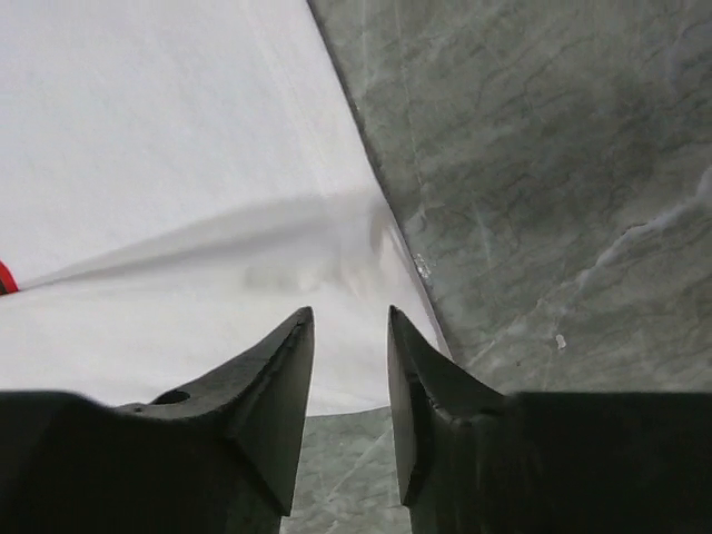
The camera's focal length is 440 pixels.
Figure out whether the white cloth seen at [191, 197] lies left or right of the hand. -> left
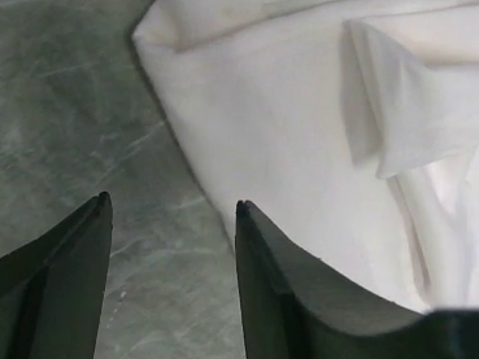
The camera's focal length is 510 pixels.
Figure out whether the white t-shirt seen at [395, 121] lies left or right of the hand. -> right
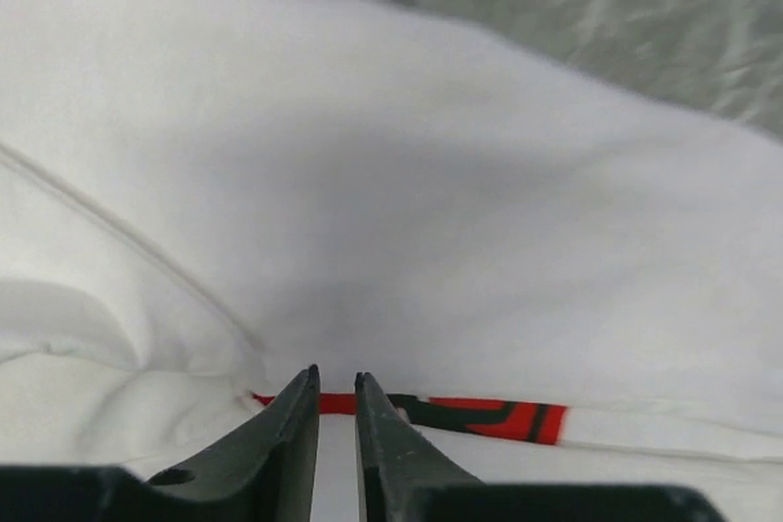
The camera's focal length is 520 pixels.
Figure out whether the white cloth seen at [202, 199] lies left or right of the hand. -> left
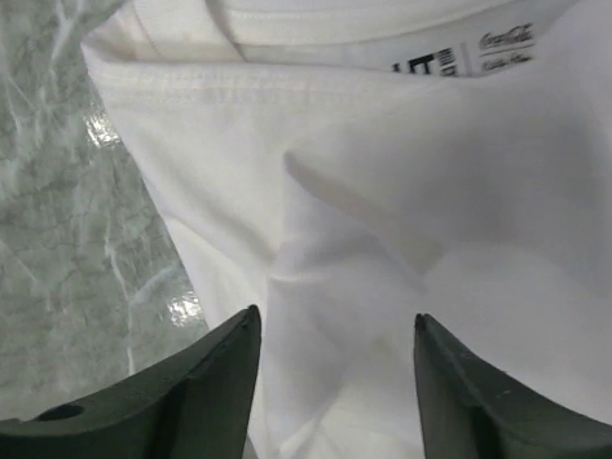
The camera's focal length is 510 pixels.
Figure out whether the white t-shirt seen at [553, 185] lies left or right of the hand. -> right
